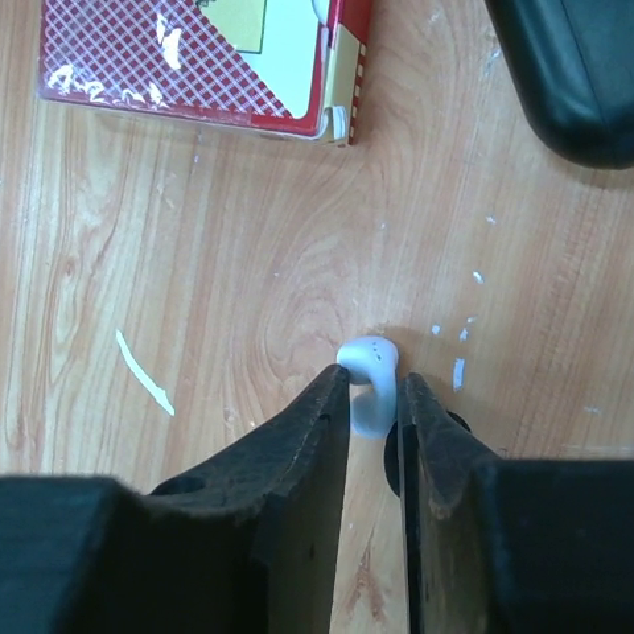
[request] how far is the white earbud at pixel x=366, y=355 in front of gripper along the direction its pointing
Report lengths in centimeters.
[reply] 0.8 cm.
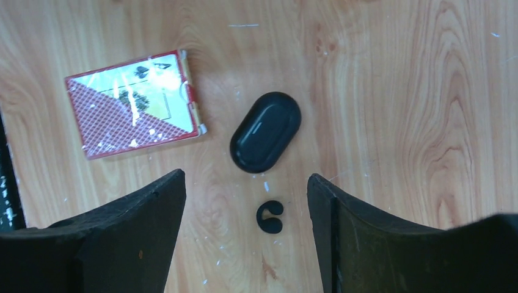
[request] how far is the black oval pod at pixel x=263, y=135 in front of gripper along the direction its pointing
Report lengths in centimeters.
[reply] 4.9 cm.
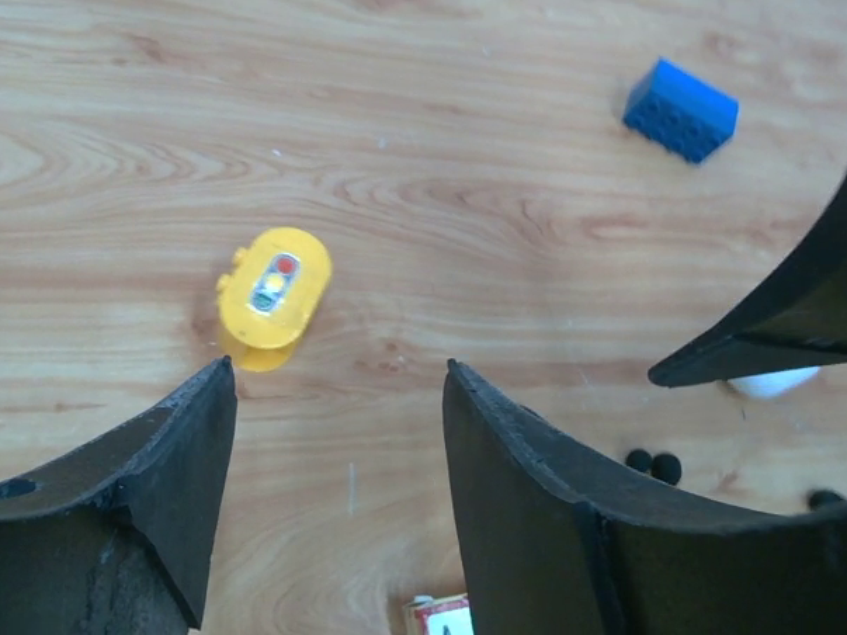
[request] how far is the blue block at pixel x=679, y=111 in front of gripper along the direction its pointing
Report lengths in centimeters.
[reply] 27.1 cm.
